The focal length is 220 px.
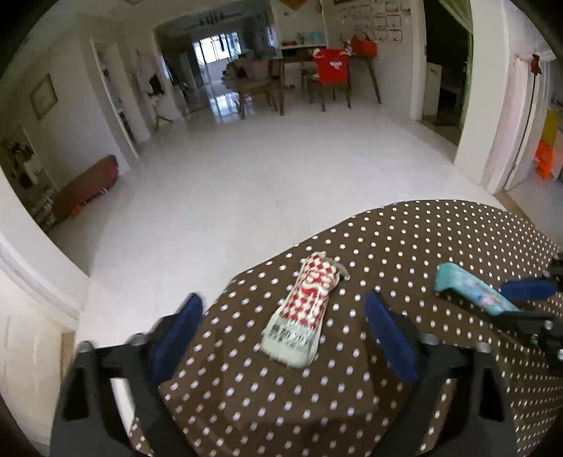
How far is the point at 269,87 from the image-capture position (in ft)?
7.746

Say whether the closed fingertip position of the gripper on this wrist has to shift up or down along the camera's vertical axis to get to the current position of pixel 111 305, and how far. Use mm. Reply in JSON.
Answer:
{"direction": "down", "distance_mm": 376}

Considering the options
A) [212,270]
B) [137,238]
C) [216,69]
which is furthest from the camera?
[216,69]

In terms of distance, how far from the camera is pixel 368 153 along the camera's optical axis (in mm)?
1499

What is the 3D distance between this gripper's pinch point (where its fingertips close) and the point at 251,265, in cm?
88.6

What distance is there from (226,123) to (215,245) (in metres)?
1.951

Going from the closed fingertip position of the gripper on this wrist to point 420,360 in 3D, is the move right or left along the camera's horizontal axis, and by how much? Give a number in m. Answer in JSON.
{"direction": "right", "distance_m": 0.053}

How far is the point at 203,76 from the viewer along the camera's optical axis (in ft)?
10.662

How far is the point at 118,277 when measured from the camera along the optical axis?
105.6 cm

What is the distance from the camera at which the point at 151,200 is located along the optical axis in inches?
59.82

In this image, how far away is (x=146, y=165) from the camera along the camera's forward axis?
6.716 feet

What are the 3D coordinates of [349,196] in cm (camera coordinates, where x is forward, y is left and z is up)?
(120.7, -39.0, 22.8)

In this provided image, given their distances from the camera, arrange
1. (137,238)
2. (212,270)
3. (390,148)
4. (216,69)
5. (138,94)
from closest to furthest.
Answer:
(212,270), (137,238), (390,148), (138,94), (216,69)

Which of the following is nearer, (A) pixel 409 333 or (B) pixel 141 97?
(A) pixel 409 333

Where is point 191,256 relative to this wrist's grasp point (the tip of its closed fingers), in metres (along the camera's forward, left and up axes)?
(0.957, 0.491, -0.076)

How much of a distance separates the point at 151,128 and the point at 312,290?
12.663 ft

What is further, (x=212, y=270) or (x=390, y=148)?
(x=390, y=148)

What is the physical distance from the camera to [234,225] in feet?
3.874

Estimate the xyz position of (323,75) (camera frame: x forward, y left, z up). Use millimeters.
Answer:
(1865, -443, 1749)

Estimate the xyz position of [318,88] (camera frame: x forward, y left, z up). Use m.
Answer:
(2.605, -0.515, 2.145)

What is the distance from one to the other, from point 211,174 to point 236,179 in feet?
0.899

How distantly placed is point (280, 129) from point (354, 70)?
1.796 metres

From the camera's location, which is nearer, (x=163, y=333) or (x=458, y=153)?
(x=163, y=333)

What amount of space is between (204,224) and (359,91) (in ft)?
9.608

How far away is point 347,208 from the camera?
1146 millimetres

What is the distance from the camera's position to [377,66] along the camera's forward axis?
194.8 cm

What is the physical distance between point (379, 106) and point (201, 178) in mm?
2364
